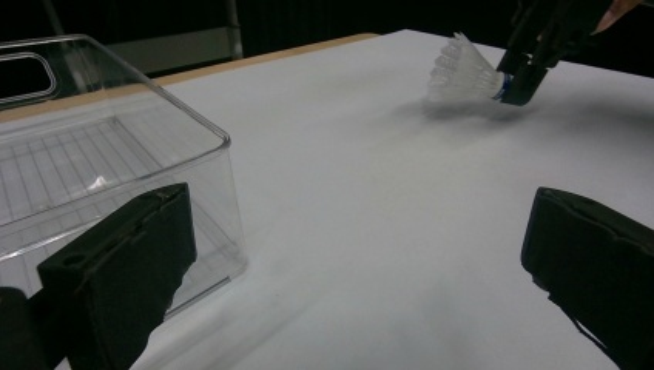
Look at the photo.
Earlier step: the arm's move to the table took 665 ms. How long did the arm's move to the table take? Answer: The move took 665 ms.
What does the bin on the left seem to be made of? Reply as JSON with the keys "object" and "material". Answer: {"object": "bin", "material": "clear plastic"}
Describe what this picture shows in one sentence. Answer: A white tabletop with a clear bin on the left, a white shuttlecock held by a dark gripper at the upper right, and two dark gripper jaws in the foreground.
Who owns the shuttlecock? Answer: Can't tell from the photo.
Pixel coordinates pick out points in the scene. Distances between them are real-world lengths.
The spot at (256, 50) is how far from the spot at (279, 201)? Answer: Around 173.8 centimeters
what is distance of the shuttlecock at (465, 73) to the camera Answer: Around 31.1 centimeters
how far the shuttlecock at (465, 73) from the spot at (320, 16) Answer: Around 152.2 centimeters
